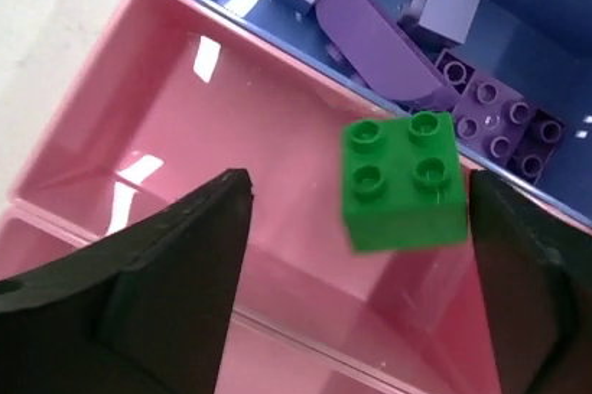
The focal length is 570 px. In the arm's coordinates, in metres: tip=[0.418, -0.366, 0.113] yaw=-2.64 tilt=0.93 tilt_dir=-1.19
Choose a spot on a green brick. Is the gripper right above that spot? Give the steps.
Green brick: at (405, 197)
Spot straight below the gripper: (356, 180)
Gap right in the image: about 0.011 m
Gap up in the image: about -0.004 m
Image right, in the arm's axes = (cos(yaw), sin(yaw)) = (cos(-2.64), sin(-2.64)) = (-0.877, -0.481)
Image up, in the arm's axes = (-sin(yaw), cos(yaw)) = (0.481, -0.877)
Move = gap right * image right + gap up * image up = 0.011 * (-0.877, -0.481) + (-0.004) * (0.481, -0.877) = (-0.012, -0.002) m
Target = tip + move = (0.418, -0.366) + (-0.012, -0.002) = (0.406, -0.368) m
Length of the move = sqrt((-0.012)^2 + (-0.002)^2) = 0.012 m
Lined up (within 0.02 m)? 0.012 < 0.02, so yes
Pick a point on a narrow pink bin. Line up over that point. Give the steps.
Narrow pink bin: at (360, 355)
Spot straight below the gripper: (356, 180)
Gap right in the image: about 0.004 m
Gap up in the image: about -0.058 m
Image right, in the arm's axes = (cos(yaw), sin(yaw)) = (cos(-2.64), sin(-2.64)) = (-0.877, -0.481)
Image up, in the arm's axes = (-sin(yaw), cos(yaw)) = (0.481, -0.877)
Move = gap right * image right + gap up * image up = 0.004 * (-0.877, -0.481) + (-0.058) * (0.481, -0.877) = (-0.031, 0.049) m
Target = tip + move = (0.418, -0.366) + (-0.031, 0.049) = (0.387, -0.317) m
Length of the move = sqrt((-0.031)^2 + 0.049^2) = 0.058 m
Lined up already (within 0.02 m)? 0.058 >= 0.02, so no
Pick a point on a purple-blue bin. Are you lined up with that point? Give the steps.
Purple-blue bin: at (558, 32)
Spot straight below the gripper: (356, 180)
Gap right in the image: about 0.097 m
Gap up in the image: about 0.055 m
Image right, in the arm's axes = (cos(yaw), sin(yaw)) = (cos(-2.64), sin(-2.64)) = (-0.877, -0.481)
Image up, in the arm's axes = (-sin(yaw), cos(yaw)) = (0.481, -0.877)
Move = gap right * image right + gap up * image up = 0.097 * (-0.877, -0.481) + 0.055 * (0.481, -0.877) = (-0.059, -0.095) m
Target = tip + move = (0.418, -0.366) + (-0.059, -0.095) = (0.359, -0.461) m
Length of the move = sqrt((-0.059)^2 + (-0.095)^2) = 0.112 m
Lined up (within 0.02 m)? 0.112 >= 0.02, so no
